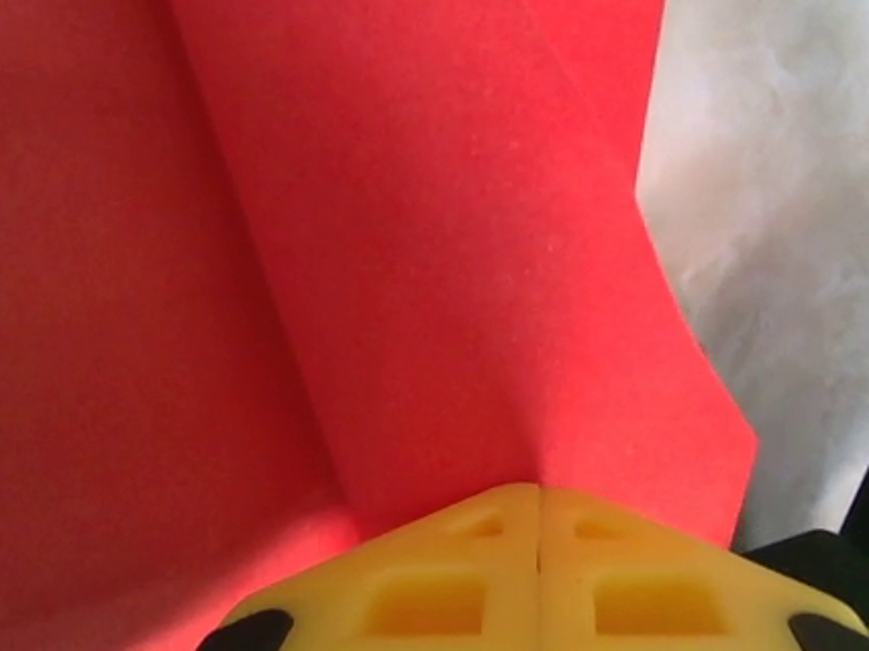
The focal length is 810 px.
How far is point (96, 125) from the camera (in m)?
0.070
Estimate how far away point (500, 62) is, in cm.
7.7
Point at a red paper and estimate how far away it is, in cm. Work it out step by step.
Position in the image: (486, 327)
Edges: (250, 224), (568, 77)
Span in pixels = √((568 − 250)² + (224 − 77)²) = 350 px
Physical span ≈ 3.5 cm
Depth = focal length × physical span ÷ span in pixels = 810 × 3.5 ÷ 350 = 8.1 cm
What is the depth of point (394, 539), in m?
0.076
